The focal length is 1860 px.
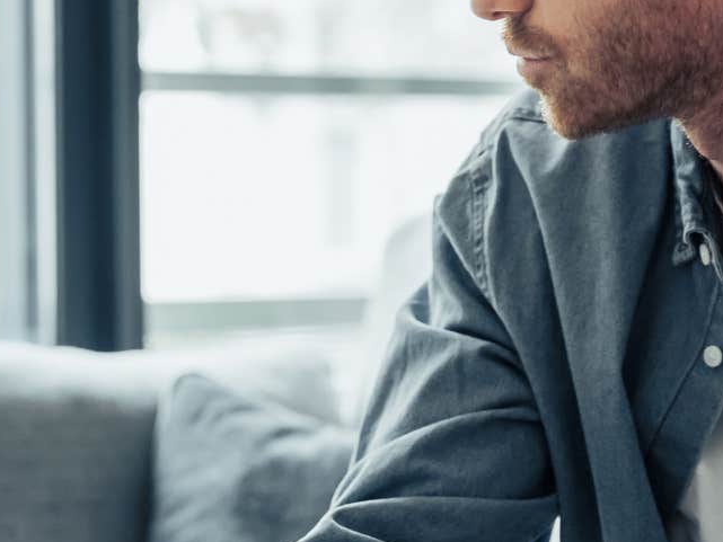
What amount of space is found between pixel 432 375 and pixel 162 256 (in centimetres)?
133

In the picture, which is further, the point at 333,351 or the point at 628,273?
the point at 333,351

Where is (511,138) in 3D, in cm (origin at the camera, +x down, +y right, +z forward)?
(-11, 12, 147)

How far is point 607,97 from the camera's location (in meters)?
1.31

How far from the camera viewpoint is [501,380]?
54.4 inches

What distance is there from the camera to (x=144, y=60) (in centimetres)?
257

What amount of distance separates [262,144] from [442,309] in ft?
4.42

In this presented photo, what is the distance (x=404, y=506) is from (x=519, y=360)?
157mm

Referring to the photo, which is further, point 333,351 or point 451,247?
point 333,351

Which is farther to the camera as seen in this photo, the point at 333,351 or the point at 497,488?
the point at 333,351

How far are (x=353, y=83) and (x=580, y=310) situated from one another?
153cm

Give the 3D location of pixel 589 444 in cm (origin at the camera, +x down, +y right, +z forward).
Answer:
(13, 17, 136)

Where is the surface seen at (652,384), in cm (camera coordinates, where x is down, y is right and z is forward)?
(8, 21, 135)

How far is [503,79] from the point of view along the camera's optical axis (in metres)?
2.93

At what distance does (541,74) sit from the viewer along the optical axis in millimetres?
1328

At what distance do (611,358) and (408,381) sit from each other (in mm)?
160

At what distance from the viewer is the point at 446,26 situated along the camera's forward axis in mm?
2912

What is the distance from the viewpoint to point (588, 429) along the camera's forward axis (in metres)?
1.36

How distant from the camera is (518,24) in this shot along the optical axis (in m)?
1.35

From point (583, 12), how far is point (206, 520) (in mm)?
827

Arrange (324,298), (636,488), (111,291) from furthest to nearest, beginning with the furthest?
1. (324,298)
2. (111,291)
3. (636,488)

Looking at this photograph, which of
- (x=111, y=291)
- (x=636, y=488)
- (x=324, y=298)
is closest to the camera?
(x=636, y=488)

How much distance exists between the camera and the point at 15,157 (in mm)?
2531
